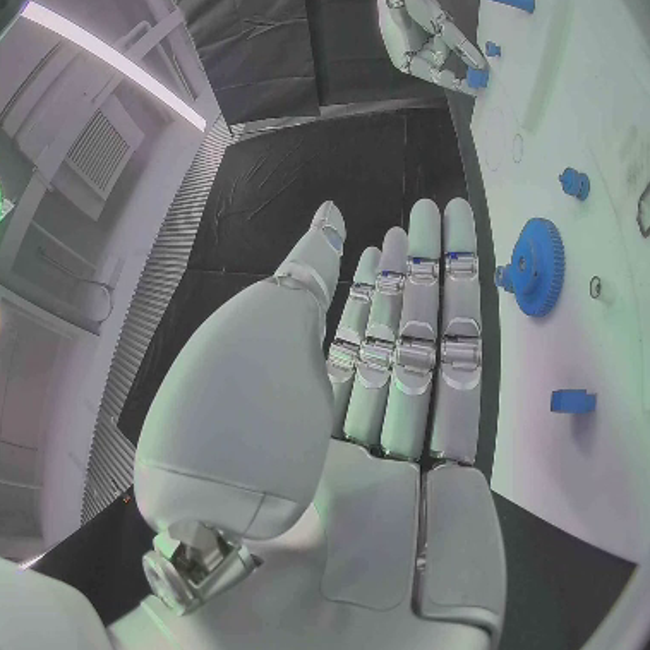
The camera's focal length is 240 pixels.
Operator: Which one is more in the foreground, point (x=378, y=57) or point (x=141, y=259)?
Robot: Point (x=378, y=57)
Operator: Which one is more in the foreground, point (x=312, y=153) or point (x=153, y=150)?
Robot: Point (x=312, y=153)
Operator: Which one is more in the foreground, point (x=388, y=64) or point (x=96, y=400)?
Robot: Point (x=388, y=64)
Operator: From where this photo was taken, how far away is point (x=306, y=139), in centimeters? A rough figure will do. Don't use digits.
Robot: One hundred one centimetres
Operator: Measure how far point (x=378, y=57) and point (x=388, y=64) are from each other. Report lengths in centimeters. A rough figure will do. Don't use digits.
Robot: Six centimetres
